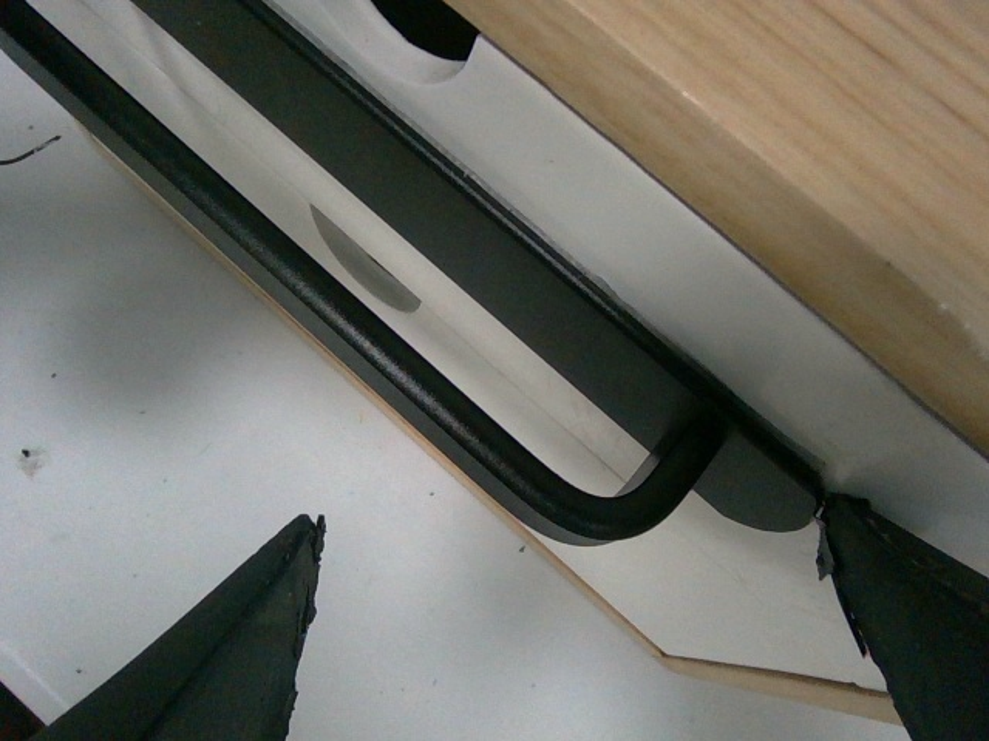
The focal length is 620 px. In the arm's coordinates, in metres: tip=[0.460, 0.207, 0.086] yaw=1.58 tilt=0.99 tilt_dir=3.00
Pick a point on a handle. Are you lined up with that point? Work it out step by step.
Handle: pixel (464, 417)
Spot straight below the gripper: (543, 515)
Error right in the picture: about -0.016 m
Error up in the picture: about 0.012 m
Picture right, in the arm's axes = (cos(yaw), sin(yaw)) = (cos(1.58), sin(1.58)) = (-0.009, 1.000)
Picture up, in the arm's axes = (-sin(yaw), cos(yaw)) = (-1.000, -0.009)
Move = error right * picture right + error up * picture up = -0.016 * (-0.009, 1.000) + 0.012 * (-1.000, -0.009) = (-0.012, -0.016) m
Goal = tip + move = (0.460, 0.207) + (-0.012, -0.016) = (0.448, 0.191) m
Distance to move = sqrt((-0.012)^2 + (-0.016)^2) = 0.02000 m
Lined up (within 0.02 m)? 0.02000 >= 0.02, so no
